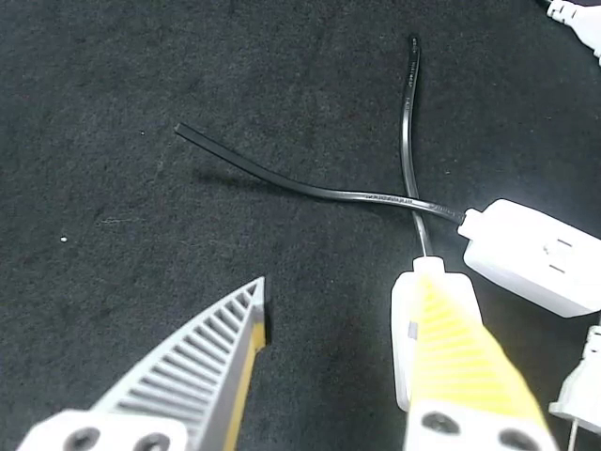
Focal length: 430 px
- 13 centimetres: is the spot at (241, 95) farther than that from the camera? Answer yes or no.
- Yes.
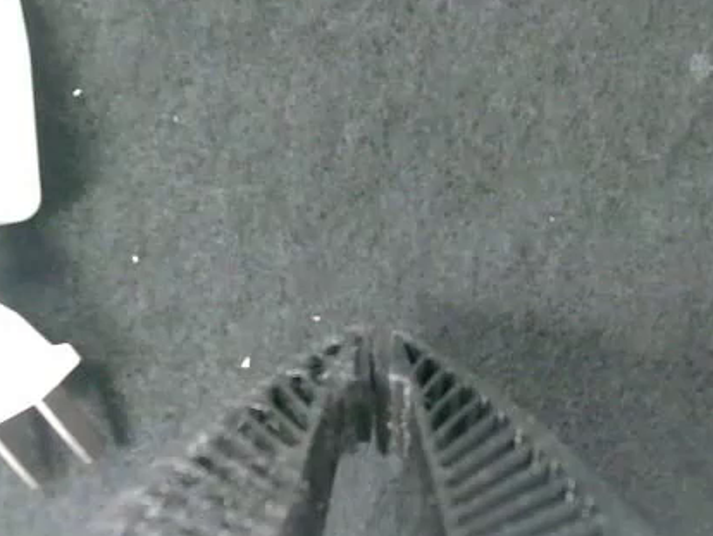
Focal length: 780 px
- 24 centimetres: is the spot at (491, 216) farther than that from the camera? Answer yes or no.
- No.
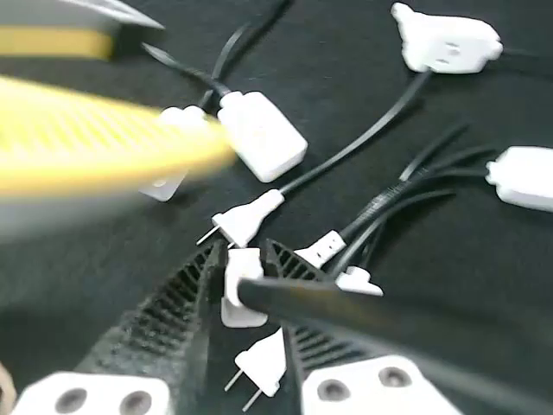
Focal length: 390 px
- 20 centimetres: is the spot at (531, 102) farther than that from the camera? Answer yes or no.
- Yes.
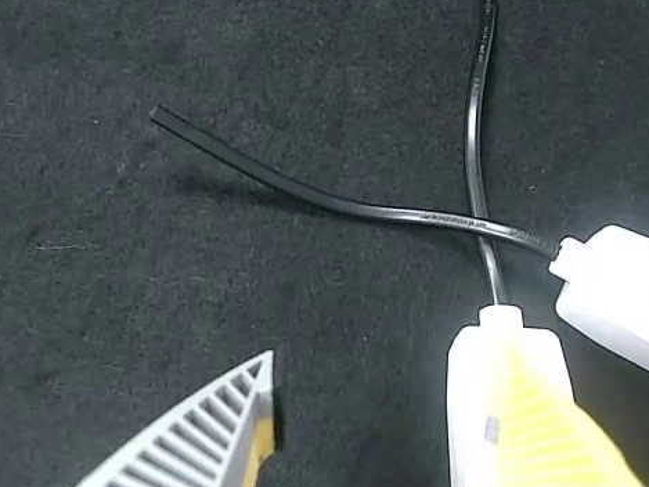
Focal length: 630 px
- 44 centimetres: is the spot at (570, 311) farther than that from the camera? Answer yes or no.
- No.
